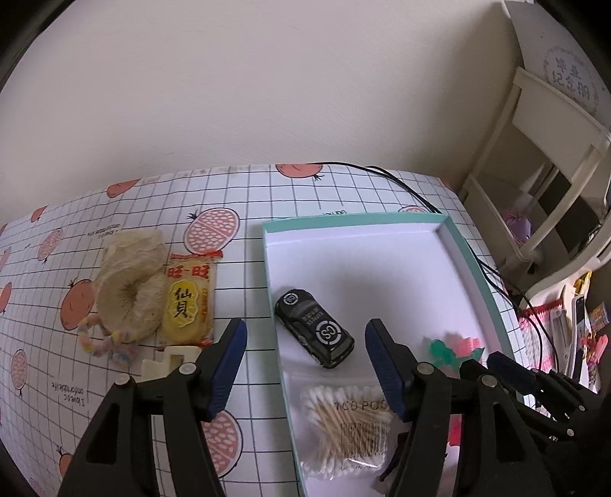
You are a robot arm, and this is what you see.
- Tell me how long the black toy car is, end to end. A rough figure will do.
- around 0.07 m
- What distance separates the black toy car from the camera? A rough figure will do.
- around 0.16 m
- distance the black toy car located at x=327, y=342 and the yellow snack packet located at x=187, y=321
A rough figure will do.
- around 0.11 m
